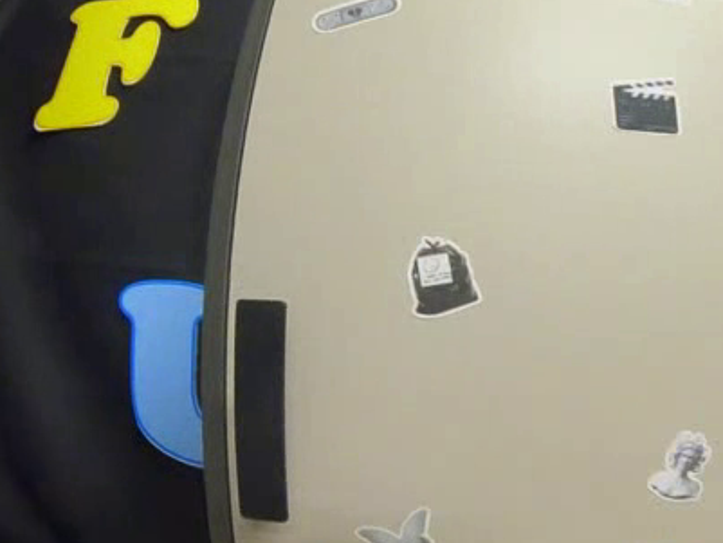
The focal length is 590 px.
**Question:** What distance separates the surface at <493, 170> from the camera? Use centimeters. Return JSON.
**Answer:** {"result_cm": 32.2}

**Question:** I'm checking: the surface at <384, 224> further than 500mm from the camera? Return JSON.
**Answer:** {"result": false}

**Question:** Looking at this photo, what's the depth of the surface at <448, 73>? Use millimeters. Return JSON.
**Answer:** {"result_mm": 335}

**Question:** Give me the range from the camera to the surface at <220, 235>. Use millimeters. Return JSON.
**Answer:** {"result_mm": 343}

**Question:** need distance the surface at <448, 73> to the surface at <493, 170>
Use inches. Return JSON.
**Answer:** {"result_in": 3.0}

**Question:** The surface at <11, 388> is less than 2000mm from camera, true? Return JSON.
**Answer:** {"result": true}

